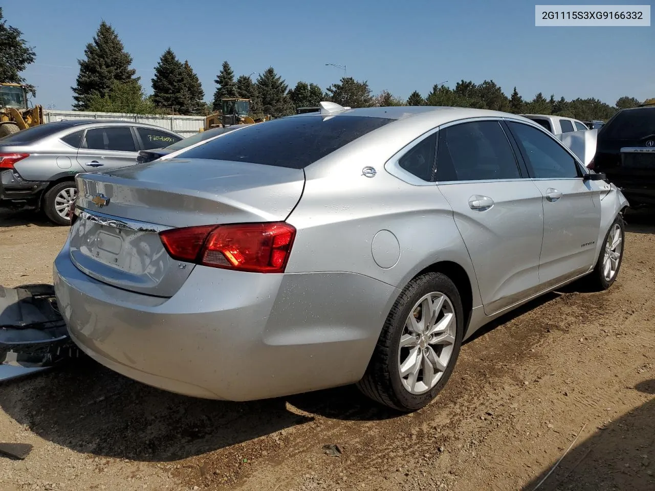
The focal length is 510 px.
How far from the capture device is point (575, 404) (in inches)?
113

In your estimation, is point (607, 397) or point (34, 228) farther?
point (34, 228)

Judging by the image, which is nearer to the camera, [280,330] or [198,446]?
[280,330]

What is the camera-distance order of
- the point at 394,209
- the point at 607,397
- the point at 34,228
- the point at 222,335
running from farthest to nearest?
the point at 34,228, the point at 607,397, the point at 394,209, the point at 222,335

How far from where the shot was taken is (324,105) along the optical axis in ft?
12.4

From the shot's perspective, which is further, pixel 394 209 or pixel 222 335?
pixel 394 209

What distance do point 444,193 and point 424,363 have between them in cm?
93

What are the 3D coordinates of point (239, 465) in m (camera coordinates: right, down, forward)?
(-0.41, 1.02, 2.37)

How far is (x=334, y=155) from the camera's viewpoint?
8.25 ft

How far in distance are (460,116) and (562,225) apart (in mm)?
1244

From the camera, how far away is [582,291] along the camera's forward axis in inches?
194

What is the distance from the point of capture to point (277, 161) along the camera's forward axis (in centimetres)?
257

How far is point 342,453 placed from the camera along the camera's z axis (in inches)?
96.8

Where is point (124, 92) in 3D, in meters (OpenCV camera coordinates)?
(-17.78, -13.39, 44.97)

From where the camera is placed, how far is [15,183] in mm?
7504

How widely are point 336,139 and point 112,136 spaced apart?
22.9ft

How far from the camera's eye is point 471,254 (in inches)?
113

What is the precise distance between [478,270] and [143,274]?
1.84 metres

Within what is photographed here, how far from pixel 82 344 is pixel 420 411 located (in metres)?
1.78

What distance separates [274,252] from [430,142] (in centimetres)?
134

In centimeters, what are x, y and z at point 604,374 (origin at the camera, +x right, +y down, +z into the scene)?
(175, 81, 325)

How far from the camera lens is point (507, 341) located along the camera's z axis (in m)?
3.77

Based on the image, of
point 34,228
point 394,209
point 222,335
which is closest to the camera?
point 222,335
